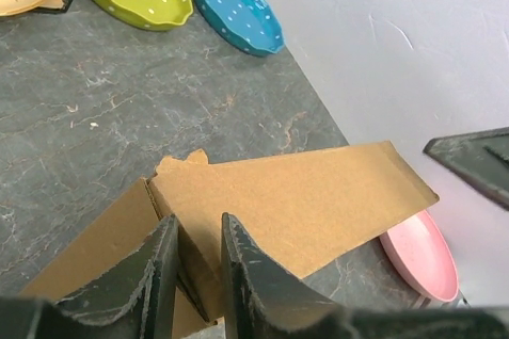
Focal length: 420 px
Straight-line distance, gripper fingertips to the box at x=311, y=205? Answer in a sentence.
Measured at the fingertips, my distance to the box at x=311, y=205 is 7.5 centimeters.
